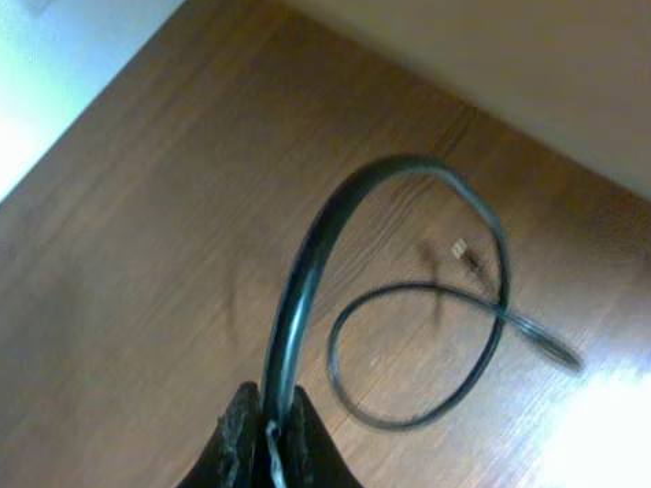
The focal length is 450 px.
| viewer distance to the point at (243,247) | 48.1 centimeters |
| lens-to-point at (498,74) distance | 45.2 centimeters |
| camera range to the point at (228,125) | 52.8 centimeters |
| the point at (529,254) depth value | 44.9 centimeters |
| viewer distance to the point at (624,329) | 42.2 centimeters |
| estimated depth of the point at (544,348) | 42.4 centimeters |
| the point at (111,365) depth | 45.9 centimeters |
